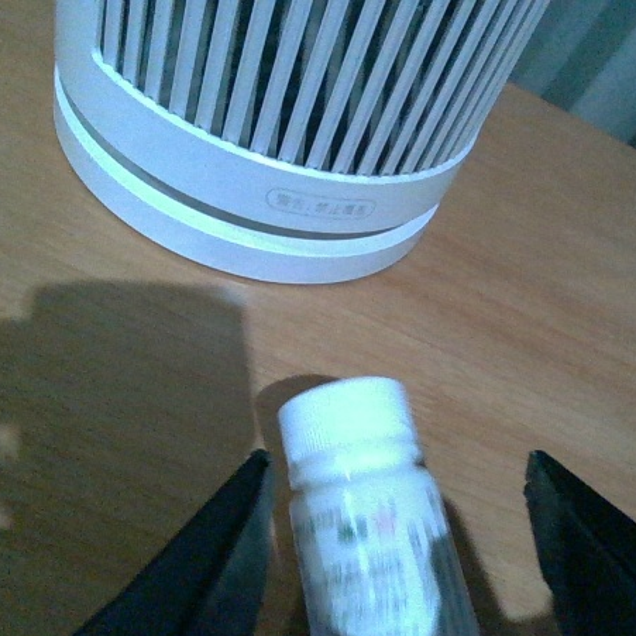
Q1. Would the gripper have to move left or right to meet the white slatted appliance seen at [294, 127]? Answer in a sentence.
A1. The lateral correction needed for the white slatted appliance seen at [294, 127] is to the left.

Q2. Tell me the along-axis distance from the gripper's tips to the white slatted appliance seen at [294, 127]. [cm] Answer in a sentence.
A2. Measured along the approach axis, the fingertips are short of the white slatted appliance seen at [294, 127] by 8.6 centimeters.

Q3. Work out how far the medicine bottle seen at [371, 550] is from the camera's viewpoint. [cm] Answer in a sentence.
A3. Relative to the camera, the medicine bottle seen at [371, 550] sits at a depth of 10.9 centimeters.

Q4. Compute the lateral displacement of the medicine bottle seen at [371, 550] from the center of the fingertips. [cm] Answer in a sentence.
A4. With respect to the gripper tips, the lateral displacement of the medicine bottle seen at [371, 550] is 0.4 centimeters to the left.

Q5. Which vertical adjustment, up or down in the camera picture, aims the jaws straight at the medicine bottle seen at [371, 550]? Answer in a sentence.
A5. Aiming the end effector at the medicine bottle seen at [371, 550] requires, in the camera image, a move down.

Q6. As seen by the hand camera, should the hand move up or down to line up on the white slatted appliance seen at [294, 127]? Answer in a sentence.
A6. To line up on the white slatted appliance seen at [294, 127], the camera view shows the gripper should go up.

